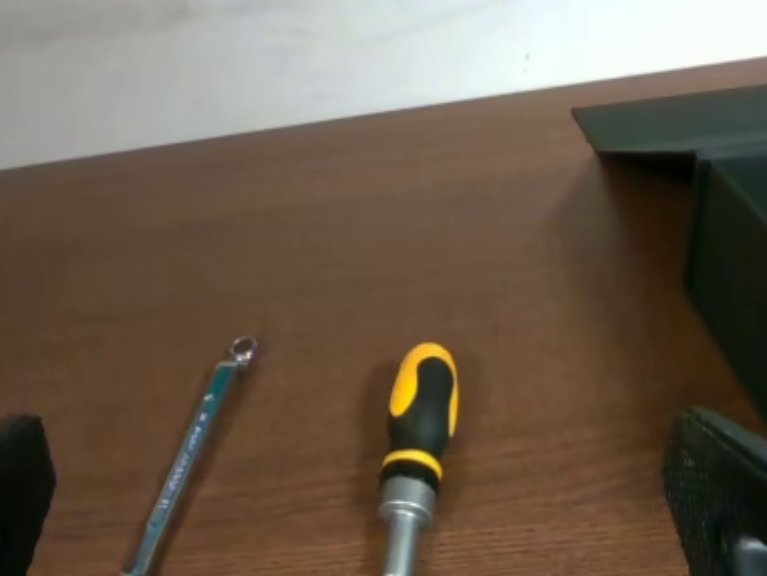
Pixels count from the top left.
To set a cup at the far right of the pair in the image, next to which object should it go, the silver wrench at column 242, row 353 or the screwdriver at column 421, row 407?
Options: the silver wrench | the screwdriver
the screwdriver
If this photo were flipped vertically, would the silver wrench at column 242, row 353 appear on the right or left side of the gripper?
Options: left | right
left
